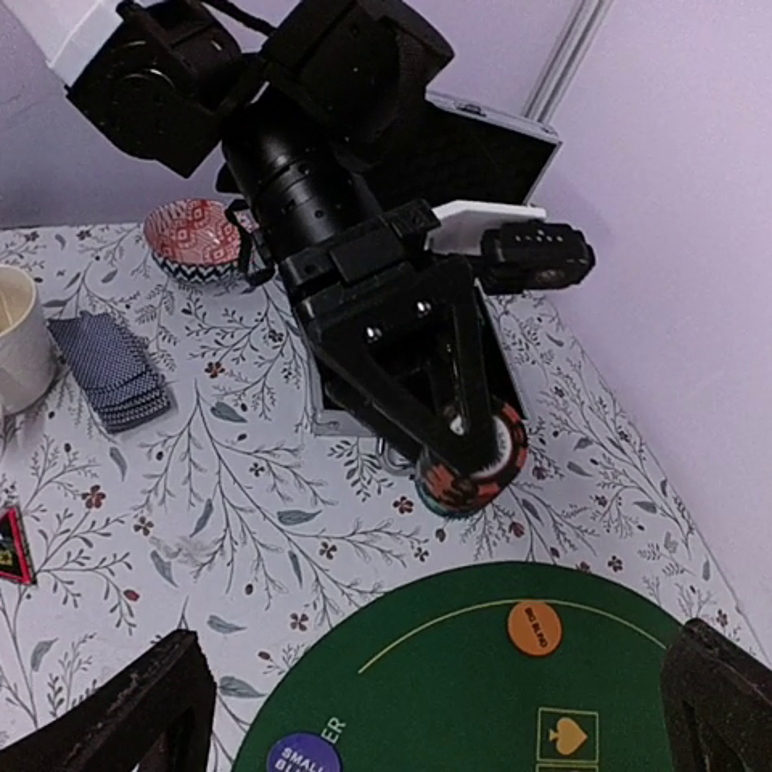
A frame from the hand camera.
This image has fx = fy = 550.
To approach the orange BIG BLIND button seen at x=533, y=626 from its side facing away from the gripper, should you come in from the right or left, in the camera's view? Right.
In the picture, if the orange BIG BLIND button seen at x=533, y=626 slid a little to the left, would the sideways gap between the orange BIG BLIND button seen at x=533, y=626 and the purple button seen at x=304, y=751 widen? No.
